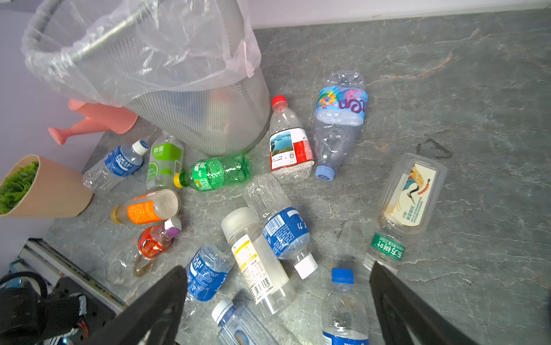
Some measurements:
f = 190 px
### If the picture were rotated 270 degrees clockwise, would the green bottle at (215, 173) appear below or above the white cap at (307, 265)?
below

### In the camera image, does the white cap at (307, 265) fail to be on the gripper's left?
yes

